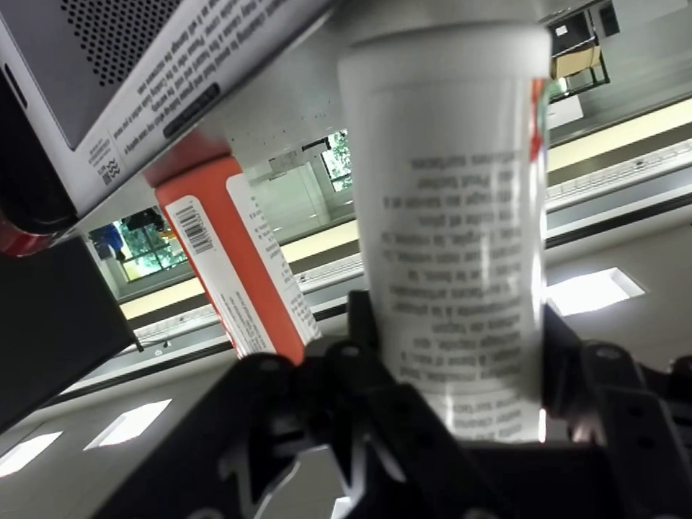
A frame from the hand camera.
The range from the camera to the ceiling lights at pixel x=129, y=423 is 3.85 m.
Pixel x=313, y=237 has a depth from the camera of 4.83 m.
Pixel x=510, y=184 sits 0.12 m from the camera.
